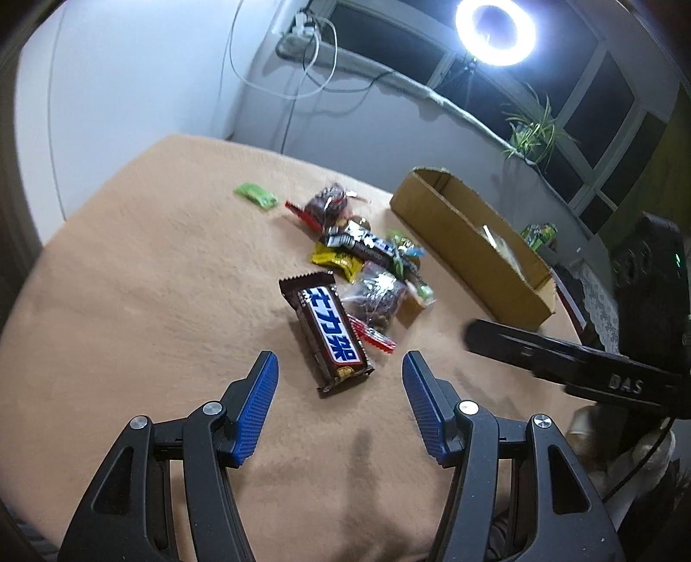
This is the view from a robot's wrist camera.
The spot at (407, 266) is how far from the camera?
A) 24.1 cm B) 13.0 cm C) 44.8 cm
A
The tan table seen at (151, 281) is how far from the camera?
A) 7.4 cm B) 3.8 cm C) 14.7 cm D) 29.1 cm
C
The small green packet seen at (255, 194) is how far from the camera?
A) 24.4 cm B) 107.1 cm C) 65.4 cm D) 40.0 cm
A
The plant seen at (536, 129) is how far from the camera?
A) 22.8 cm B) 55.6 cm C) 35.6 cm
B
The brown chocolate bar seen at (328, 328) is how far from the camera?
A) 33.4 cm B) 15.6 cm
B
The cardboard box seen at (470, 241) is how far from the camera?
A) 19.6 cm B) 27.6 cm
B
